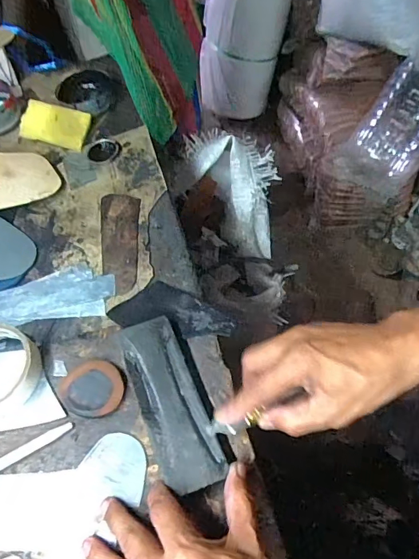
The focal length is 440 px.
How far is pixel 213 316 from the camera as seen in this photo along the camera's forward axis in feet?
1.39

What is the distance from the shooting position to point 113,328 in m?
0.43

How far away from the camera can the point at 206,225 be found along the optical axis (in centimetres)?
82.6

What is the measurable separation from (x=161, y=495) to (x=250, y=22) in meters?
1.85

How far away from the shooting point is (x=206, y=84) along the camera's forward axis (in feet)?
5.69

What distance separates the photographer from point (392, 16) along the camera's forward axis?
1.22 m

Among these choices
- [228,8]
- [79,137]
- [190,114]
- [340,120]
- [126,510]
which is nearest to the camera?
[126,510]

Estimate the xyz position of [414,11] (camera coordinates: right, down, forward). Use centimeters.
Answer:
(57.0, -74.8, 121.8)

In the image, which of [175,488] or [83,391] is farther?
[83,391]

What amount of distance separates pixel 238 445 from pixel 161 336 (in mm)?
116

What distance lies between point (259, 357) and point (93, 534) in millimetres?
186

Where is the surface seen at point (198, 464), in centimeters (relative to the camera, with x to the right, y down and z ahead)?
(-0.8, 14.4, 34.1)

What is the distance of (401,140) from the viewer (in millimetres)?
1297

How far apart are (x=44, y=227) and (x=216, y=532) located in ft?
1.23

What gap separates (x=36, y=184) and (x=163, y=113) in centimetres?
19.8

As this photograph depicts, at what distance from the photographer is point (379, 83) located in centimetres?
147.9

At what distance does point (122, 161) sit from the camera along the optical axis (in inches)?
21.87

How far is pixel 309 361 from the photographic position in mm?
317

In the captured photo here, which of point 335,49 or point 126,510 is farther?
point 335,49

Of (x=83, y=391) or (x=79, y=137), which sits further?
(x=79, y=137)

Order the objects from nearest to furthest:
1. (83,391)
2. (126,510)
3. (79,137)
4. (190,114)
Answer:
(126,510)
(83,391)
(79,137)
(190,114)

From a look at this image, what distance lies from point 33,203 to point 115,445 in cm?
30.6

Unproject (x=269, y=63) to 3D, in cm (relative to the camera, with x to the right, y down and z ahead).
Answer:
(22.5, -81.3, 164.4)
